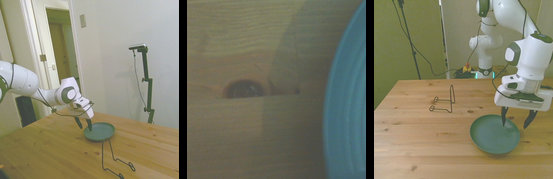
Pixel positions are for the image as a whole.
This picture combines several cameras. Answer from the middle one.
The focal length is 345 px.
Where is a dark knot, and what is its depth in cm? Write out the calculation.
Pixel: (242, 89)
Endpoints: (224, 89), (263, 87)
Apparent span = √((263 − 224)² + (89 − 87)²) = 39 px
Real span ≈ 1.9 cm
Depth = focal length × real span / apparent span = 345 × 1.9 / 39 = 16.8 cm
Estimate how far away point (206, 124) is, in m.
0.17
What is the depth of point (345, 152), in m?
0.16
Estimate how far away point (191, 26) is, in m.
0.17
